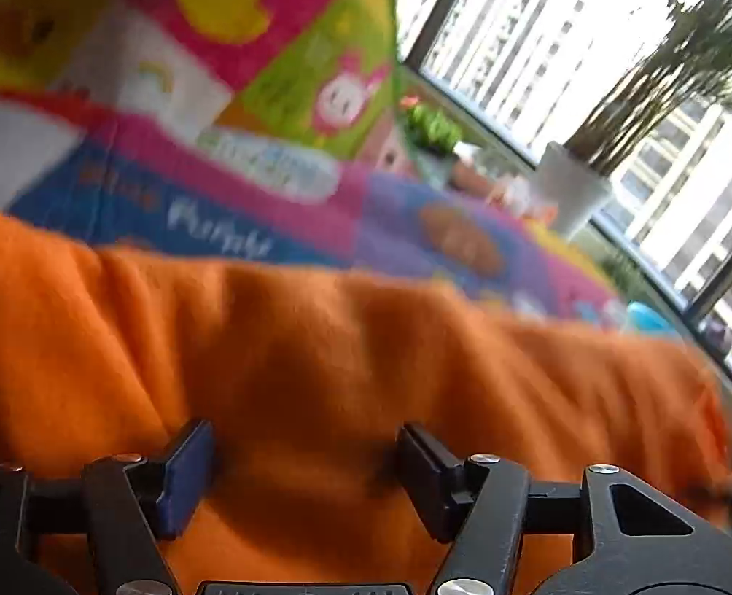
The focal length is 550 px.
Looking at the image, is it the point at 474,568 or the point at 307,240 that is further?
the point at 307,240

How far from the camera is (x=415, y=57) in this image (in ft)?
9.162

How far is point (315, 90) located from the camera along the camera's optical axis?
0.626 meters

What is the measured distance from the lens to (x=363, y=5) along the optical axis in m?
0.588

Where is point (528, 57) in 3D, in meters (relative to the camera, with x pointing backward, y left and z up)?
(-2.387, -0.810, 1.149)

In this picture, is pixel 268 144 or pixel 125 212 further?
pixel 268 144

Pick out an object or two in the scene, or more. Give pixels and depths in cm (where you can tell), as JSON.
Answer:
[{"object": "orange fleece garment", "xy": [318, 347]}, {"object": "patchwork play mat", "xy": [127, 64], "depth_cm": 48.7}]

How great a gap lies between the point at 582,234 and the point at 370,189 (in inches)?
69.04

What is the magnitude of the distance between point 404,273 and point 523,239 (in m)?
0.199

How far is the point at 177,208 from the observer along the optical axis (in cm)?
29.5

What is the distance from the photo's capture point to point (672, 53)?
1.506m

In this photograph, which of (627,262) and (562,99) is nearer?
(627,262)

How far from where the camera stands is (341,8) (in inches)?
22.52

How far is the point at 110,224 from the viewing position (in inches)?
10.14

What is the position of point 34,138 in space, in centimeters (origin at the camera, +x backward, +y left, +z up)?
(-27.3, 19.6, 9.8)

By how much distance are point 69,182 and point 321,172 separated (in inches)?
7.52

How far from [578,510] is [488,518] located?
20mm

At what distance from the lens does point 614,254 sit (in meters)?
1.857
